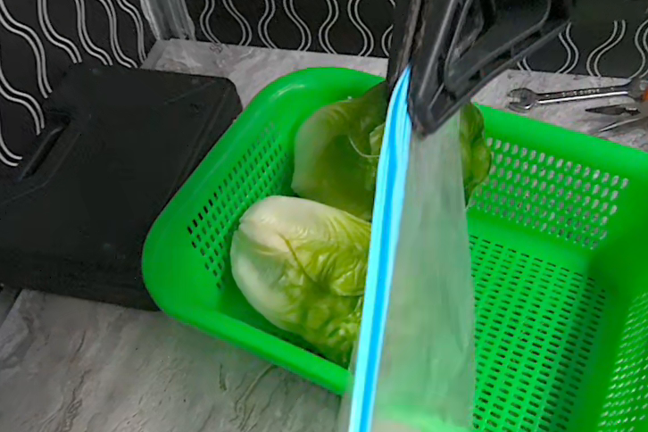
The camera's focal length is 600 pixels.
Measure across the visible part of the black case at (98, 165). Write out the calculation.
Real size ~ 22.6 cm
Endpoints: (44, 290), (141, 69)
Apparent size = sqrt((141 - 44)**2 + (290 - 69)**2) = 241 px
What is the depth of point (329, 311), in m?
0.417
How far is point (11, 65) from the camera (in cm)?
55.1
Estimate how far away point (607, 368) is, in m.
0.456
